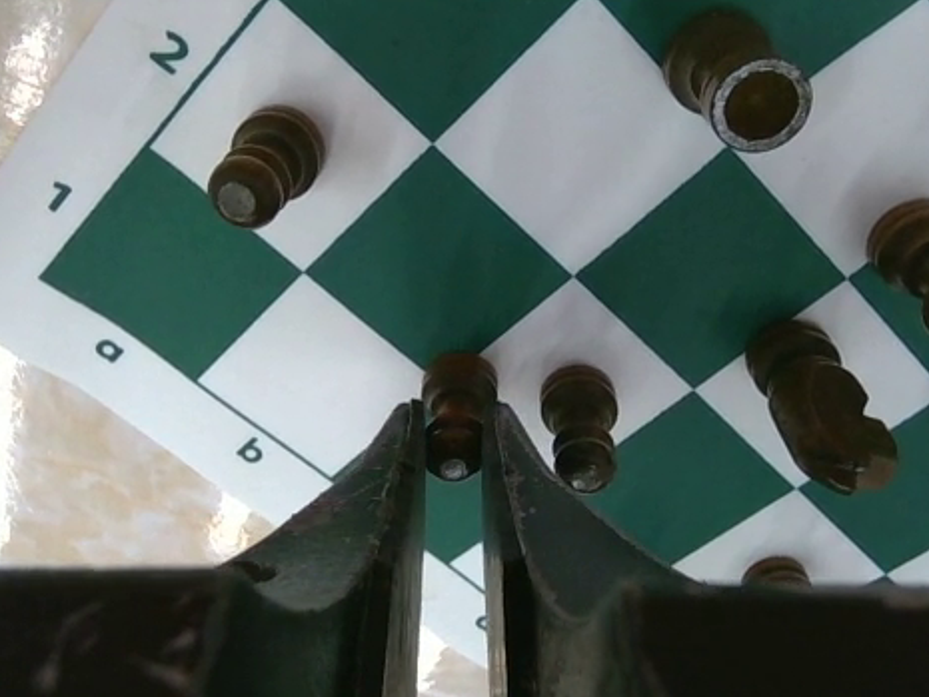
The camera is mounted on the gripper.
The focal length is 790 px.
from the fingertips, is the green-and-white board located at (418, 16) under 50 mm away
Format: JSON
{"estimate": false}

